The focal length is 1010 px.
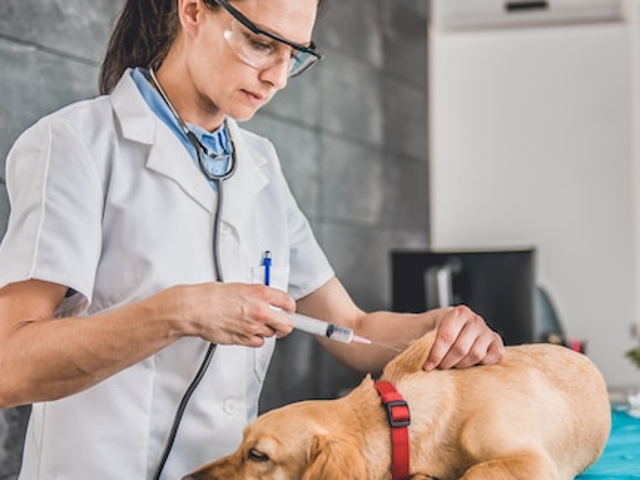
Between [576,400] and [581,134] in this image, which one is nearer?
[576,400]

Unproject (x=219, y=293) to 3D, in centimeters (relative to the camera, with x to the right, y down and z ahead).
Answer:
(-11, 6, 115)

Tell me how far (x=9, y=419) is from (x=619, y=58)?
343 cm

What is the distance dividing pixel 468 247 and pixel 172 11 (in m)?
3.67

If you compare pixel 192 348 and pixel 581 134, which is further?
pixel 581 134

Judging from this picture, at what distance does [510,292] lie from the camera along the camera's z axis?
364cm

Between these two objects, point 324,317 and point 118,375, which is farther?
point 324,317

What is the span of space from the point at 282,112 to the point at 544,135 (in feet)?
5.76

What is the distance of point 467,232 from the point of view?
197 inches

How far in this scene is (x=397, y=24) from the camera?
15.2 ft

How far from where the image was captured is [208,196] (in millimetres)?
1464

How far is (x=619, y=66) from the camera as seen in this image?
4.72m

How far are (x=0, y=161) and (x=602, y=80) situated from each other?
3.24 metres

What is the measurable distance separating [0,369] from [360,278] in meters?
3.00

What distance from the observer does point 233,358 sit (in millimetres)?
1436

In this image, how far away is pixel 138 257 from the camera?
53.5 inches

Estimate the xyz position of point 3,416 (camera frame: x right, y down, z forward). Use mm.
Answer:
(-727, 407, 2355)

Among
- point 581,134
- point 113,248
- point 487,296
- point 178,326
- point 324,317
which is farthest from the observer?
point 581,134

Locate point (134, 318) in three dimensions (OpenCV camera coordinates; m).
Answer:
(-0.21, 0.09, 1.16)

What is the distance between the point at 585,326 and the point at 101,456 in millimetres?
3707

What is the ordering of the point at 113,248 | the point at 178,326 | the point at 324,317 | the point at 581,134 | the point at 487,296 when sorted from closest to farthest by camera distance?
the point at 178,326, the point at 113,248, the point at 324,317, the point at 487,296, the point at 581,134

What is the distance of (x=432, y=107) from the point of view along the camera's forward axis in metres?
5.03

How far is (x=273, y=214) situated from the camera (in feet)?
5.28
